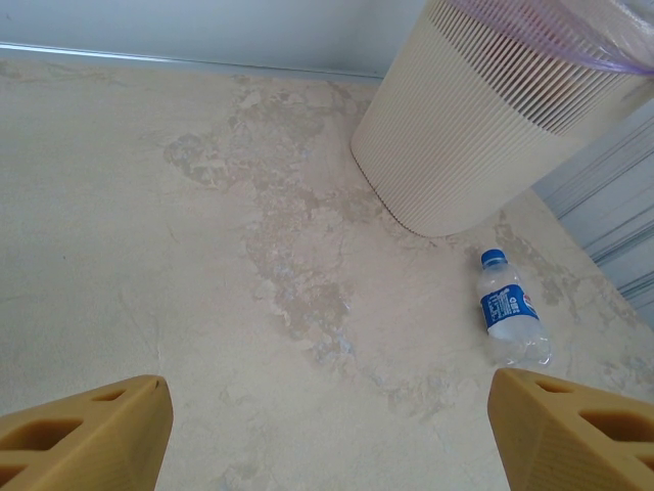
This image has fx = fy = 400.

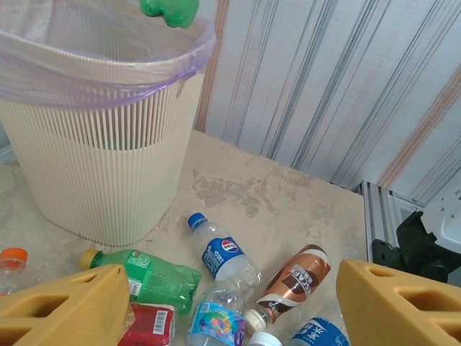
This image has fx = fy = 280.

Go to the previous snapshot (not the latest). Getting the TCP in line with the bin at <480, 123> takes 0.154m right and 0.006m up.
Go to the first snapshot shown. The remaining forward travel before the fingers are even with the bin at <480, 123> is 0.339m.
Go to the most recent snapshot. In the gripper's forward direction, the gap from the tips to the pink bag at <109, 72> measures 0.191m.
